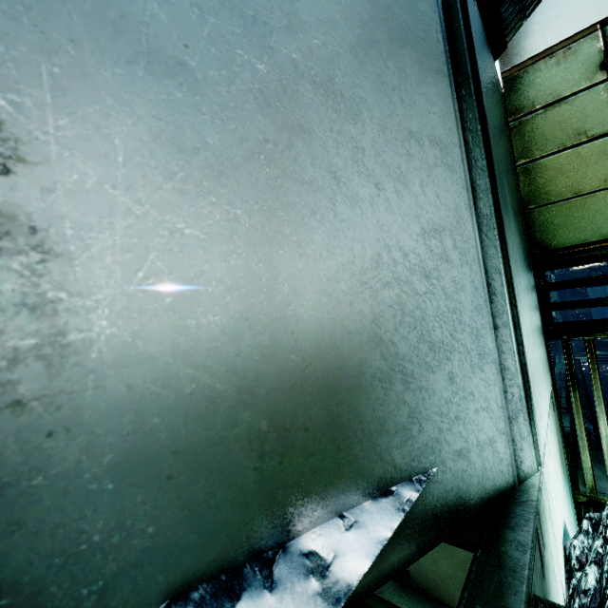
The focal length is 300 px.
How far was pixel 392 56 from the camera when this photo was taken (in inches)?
46.1

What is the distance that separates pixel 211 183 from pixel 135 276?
30 cm

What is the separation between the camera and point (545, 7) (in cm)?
269

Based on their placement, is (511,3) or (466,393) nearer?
(466,393)

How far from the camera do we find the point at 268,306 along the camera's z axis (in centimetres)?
80

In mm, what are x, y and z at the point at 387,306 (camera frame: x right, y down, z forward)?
(276, 8, 1011)

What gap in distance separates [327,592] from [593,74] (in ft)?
12.8

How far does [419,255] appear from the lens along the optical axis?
3.67ft

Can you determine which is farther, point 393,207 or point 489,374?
point 489,374

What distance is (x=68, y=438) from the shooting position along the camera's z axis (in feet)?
1.88

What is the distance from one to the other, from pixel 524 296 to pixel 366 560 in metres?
1.73

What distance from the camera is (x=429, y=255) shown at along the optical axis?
1.15 metres

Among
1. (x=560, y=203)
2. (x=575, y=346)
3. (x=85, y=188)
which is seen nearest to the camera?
(x=85, y=188)

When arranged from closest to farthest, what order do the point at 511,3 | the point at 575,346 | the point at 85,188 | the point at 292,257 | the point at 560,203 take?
the point at 85,188 → the point at 292,257 → the point at 511,3 → the point at 560,203 → the point at 575,346

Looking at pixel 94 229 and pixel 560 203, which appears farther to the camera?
pixel 560 203

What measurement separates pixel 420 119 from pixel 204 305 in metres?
1.13

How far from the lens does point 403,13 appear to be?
4.05 feet

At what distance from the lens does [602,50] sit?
2473 mm

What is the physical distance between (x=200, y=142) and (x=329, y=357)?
26.0 inches

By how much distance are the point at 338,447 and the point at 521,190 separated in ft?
10.3

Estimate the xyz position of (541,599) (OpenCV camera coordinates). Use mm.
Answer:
(617, 767, 788)

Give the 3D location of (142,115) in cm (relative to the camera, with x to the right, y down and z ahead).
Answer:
(-37, -44, 70)

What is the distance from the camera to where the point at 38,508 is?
542 millimetres
